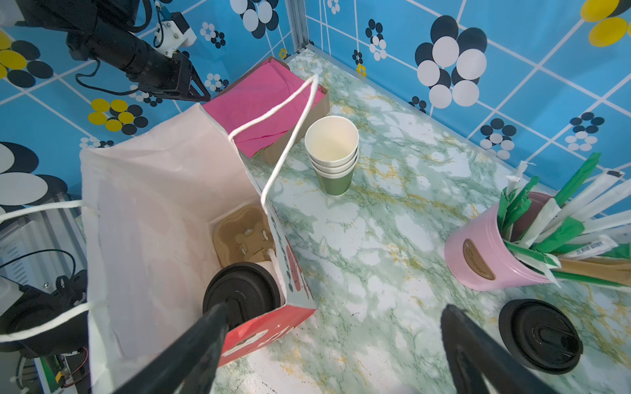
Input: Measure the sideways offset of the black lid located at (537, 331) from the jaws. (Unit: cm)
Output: Close to 29.9 cm right.
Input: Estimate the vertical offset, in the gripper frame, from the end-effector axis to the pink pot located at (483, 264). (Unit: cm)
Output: It's 13.2 cm down.
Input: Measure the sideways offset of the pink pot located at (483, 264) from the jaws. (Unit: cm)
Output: Close to 21.3 cm right.
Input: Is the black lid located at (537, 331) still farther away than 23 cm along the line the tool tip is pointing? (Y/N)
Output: N
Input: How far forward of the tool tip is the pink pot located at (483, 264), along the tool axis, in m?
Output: 0.171 m ahead.
